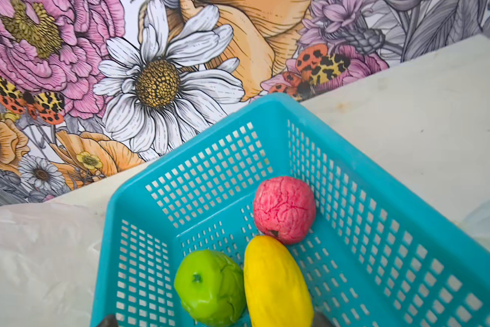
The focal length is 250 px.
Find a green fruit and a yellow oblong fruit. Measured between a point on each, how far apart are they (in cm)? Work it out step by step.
Green fruit: pixel (209, 277), depth ≈ 23.5 cm
Yellow oblong fruit: pixel (274, 283), depth ≈ 21.5 cm
Gap in the image plane ≈ 5.6 cm
Depth gap = 23.5 - 21.5 = 2.0 cm
Distance = sqrt(gap in the image plane^2 + depth gap^2) = sqrt(5.6^2 + 2.0^2) = 5.9 cm
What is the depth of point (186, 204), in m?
0.371
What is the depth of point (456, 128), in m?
0.295
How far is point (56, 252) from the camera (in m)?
0.286
